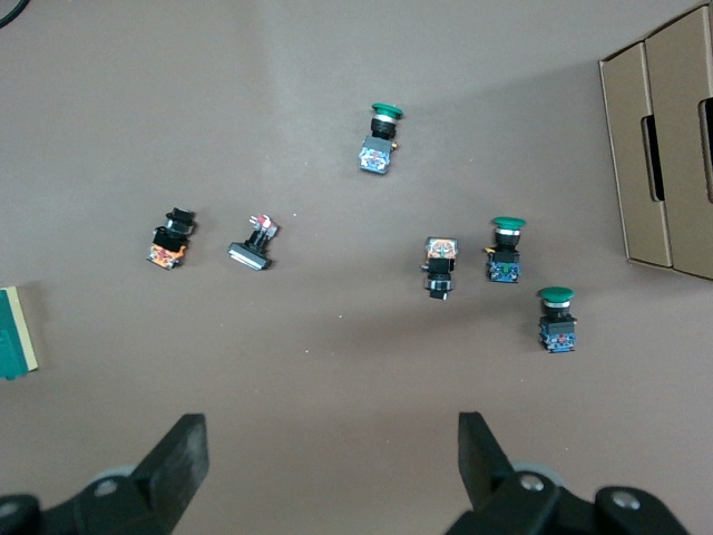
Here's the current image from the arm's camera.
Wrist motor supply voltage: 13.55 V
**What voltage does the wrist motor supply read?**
13.55 V

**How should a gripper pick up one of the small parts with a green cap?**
Grip it gently around the sides of its body, without pressing on the cap.

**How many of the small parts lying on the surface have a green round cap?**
Three

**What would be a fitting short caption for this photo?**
Small switches scattered on a grey surface

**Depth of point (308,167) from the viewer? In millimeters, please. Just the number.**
544

